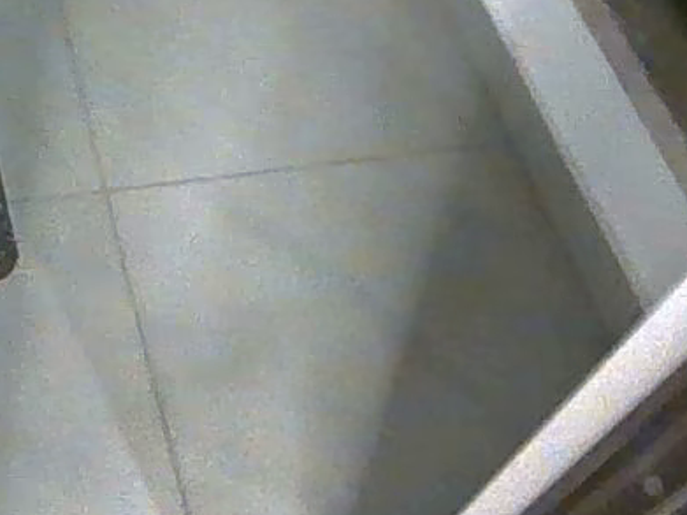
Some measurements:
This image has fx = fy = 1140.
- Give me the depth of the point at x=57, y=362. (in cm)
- 120.5 centimeters
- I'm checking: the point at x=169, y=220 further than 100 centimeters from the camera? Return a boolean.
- true
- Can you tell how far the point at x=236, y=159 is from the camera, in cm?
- 139.2 centimeters
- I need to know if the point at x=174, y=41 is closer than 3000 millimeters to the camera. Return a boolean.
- true
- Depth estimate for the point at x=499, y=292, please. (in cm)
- 139.8 centimeters
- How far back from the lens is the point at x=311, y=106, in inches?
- 57.4 inches
